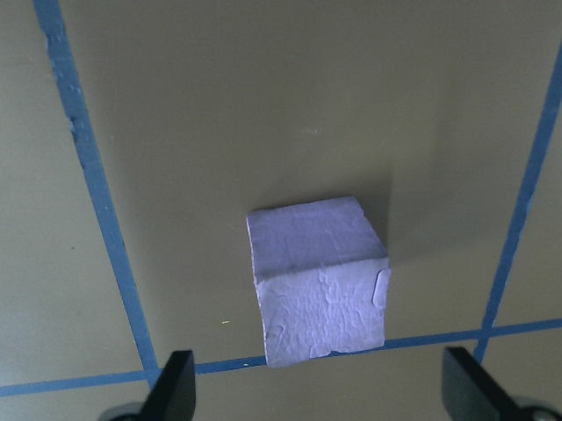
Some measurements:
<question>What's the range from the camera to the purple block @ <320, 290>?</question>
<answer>17.8 centimeters.</answer>
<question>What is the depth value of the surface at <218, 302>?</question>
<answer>25.2 centimeters.</answer>
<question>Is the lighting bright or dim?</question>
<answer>Fairly dim</answer>
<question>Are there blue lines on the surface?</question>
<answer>Yes, there are.</answer>
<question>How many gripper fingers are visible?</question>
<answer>Two gripper fingers are visible.</answer>
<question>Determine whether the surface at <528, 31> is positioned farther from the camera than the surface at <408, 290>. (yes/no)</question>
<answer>No.</answer>
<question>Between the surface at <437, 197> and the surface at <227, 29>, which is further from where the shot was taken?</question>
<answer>The surface at <437, 197>.</answer>
